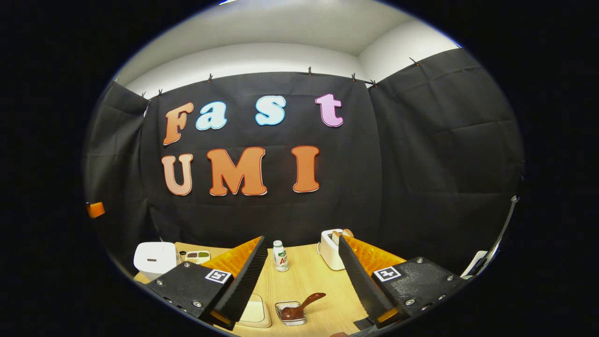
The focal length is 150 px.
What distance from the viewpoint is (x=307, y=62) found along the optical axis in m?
0.94

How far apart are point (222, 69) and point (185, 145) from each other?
0.75 metres

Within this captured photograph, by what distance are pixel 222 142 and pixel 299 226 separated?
0.78 meters

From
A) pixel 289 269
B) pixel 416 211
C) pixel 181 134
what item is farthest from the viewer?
pixel 181 134

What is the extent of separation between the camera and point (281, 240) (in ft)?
2.90

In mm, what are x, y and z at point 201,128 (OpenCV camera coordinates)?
(-660, -329, 792)

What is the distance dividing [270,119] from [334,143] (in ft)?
1.45

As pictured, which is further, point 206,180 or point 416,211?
point 206,180

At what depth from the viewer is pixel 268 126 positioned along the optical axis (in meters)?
0.86

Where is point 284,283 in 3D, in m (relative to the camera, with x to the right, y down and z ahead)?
(-0.065, 0.512, 0.436)

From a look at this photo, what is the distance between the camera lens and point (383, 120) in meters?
0.90

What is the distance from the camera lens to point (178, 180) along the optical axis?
2.547 feet

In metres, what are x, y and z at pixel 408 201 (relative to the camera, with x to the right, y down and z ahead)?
(0.652, 0.205, 0.721)

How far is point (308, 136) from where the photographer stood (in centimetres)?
90.2

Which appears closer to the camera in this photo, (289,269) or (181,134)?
(289,269)

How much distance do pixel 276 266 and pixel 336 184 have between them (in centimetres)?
64.8

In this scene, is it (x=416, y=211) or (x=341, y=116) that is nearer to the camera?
(x=416, y=211)

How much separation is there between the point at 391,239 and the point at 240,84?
1618 mm

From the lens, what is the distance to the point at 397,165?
2.706 ft

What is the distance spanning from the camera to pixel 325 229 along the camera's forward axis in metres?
0.93

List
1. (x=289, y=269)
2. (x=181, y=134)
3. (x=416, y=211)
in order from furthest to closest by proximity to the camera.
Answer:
(x=181, y=134) > (x=416, y=211) > (x=289, y=269)

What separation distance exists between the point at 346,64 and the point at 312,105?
0.78 m

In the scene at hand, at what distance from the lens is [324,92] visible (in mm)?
917
